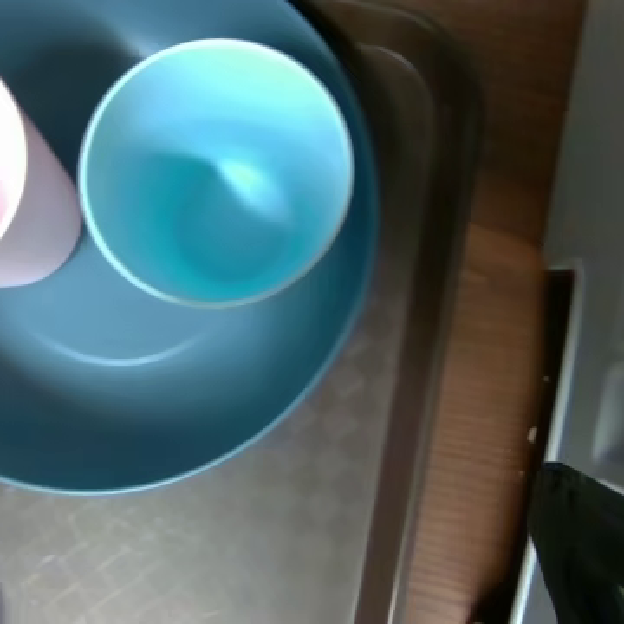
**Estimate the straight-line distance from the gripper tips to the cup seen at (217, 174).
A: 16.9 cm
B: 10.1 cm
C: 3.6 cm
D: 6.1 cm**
A

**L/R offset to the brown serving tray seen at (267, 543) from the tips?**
0.9 cm to the right

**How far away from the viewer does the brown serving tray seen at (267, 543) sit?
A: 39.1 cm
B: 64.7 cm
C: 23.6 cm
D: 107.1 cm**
C

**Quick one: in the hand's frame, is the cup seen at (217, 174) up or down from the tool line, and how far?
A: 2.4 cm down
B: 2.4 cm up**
B

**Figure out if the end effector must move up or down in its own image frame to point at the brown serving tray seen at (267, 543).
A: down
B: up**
A

